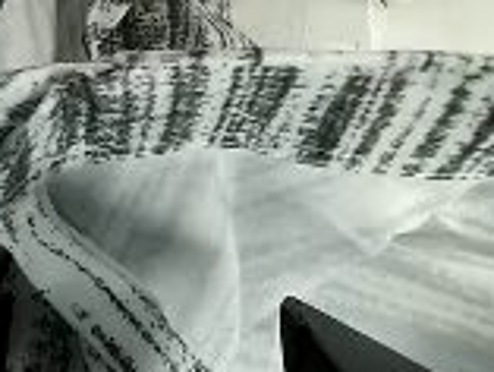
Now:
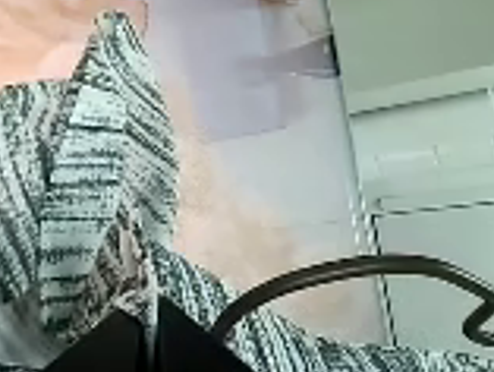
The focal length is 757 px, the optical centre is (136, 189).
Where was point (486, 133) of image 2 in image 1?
[350, 35]
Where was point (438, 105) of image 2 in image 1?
out of view
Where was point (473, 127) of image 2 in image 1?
[342, 25]
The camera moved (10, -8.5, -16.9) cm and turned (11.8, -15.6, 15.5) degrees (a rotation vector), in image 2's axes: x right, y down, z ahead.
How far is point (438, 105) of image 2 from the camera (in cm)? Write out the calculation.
In image 1: out of view, so can't triangulate
Estimated depth ~ 222.5 cm
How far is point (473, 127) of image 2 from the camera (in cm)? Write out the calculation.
In image 1: (342, 25)
Lens distortion: small
Corrected for the turn = (342, 25) rotated by (-11.8, 15.6, -15.5) degrees = (537, 91)
Shift in x = 537 - 473 = 64 px
Pixels from centre = 537 - 136 = 401 px
Depth = (focal length * move right - pixels from centre * move ahead) / shift = (757 * 10 - 401 * (-16.9)) / 64 = (7570 - (-6776.9)) / 64 = 14346.9 / 64 = 224.2 cm
